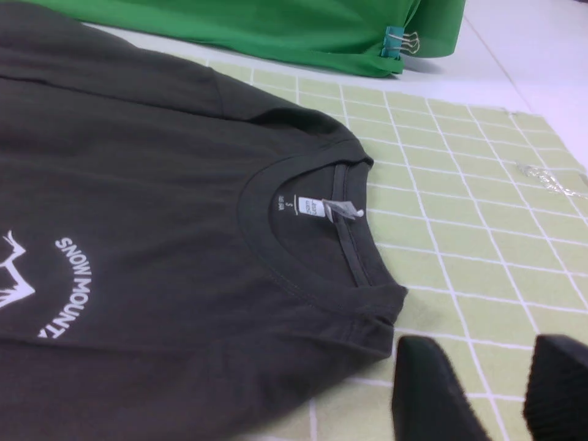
how far away is the point at column 509, row 214 from the camera in this shot
A rough figure will do.
=> 46 centimetres
Say which is more distant from the camera: the point at column 555, row 205 or the point at column 356, row 396.
=> the point at column 555, row 205
Is it more than 40 centimetres from the camera to the point at column 15, row 42?
=> yes
Give me the range from the camera to the point at column 38, row 143. A rough figure will do.
=> 41 centimetres
